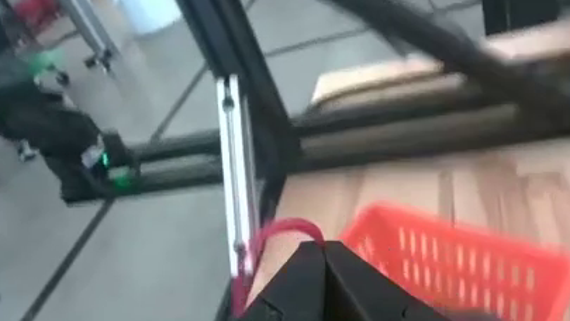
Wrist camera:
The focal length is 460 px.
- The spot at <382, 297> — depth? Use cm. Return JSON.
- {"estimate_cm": 7.5}
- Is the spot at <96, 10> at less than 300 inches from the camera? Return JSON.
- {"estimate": true}
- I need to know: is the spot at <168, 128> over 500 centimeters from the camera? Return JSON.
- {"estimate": false}
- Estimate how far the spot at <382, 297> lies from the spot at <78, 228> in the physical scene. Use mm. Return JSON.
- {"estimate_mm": 2318}
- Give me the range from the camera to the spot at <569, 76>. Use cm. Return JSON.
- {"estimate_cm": 35.6}
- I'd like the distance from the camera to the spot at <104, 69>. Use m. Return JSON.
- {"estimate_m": 3.971}
